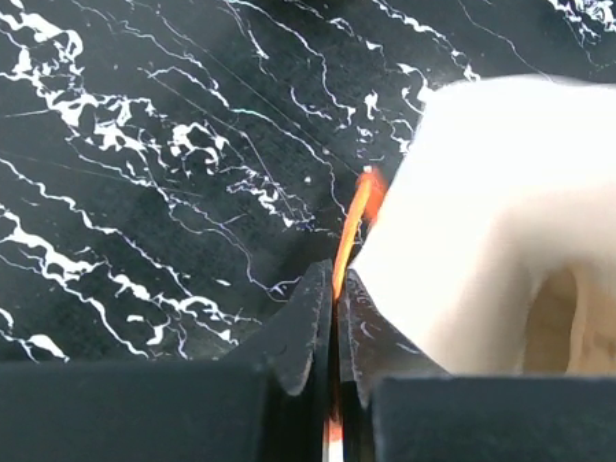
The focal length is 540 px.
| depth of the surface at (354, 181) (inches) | 16.7 |
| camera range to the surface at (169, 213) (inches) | 16.3 |
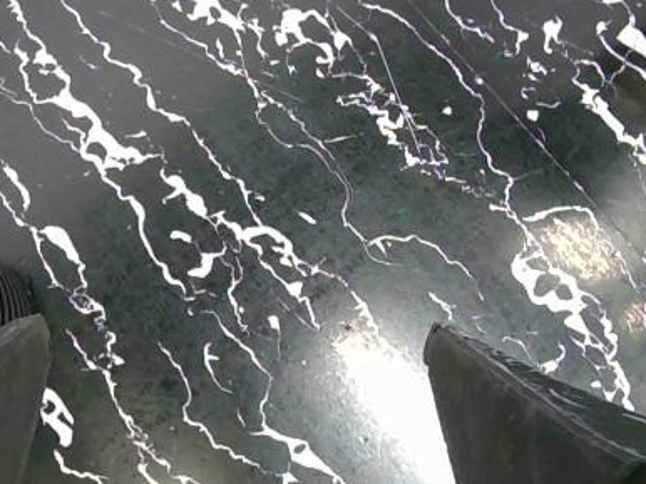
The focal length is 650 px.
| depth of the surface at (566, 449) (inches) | 3.6 |
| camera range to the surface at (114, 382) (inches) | 12.9 |
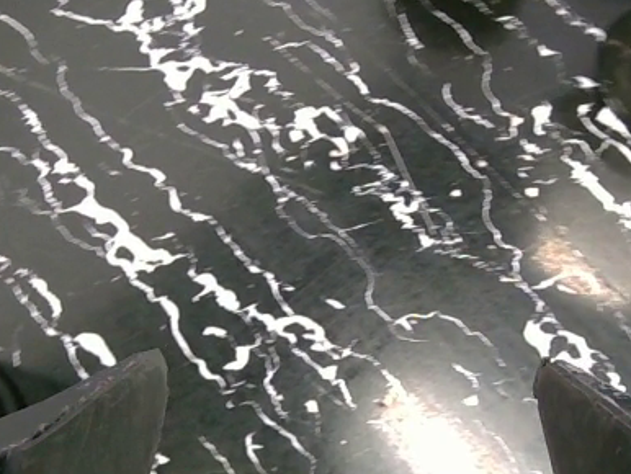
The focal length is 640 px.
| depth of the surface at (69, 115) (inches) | 15.6 |
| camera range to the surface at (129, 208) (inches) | 14.9 |
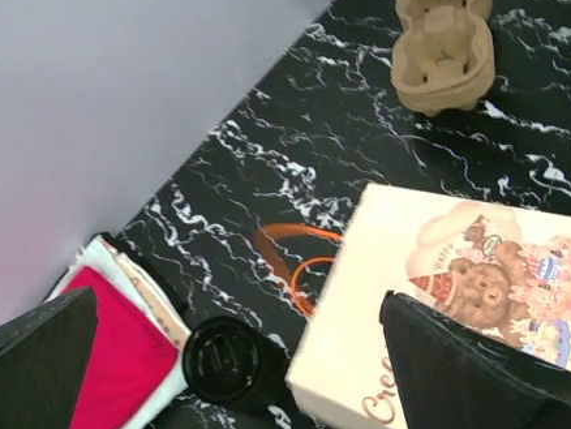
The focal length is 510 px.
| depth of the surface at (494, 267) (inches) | 16.4 |
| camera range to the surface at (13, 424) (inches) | 3.6 |
